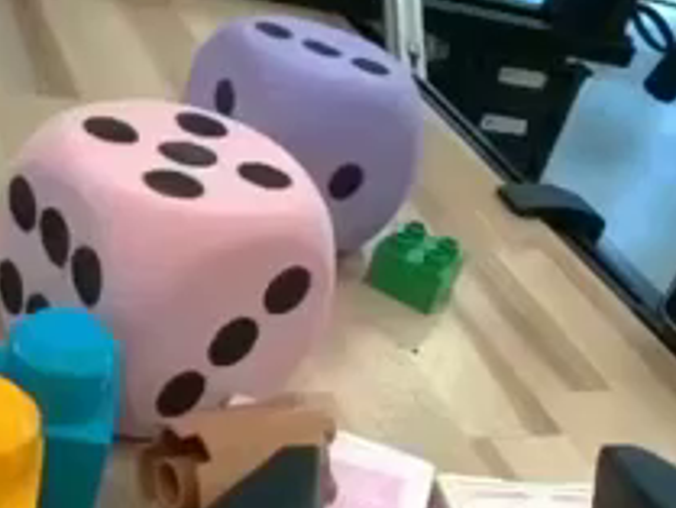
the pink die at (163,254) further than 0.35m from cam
no

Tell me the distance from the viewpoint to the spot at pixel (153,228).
It's about 28.1cm away.

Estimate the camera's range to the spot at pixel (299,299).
Looks like 31.5cm.

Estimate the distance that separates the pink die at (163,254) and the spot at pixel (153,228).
0.7cm

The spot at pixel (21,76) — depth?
About 52.1cm from the camera.

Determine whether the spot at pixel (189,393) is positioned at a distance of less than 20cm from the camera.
no

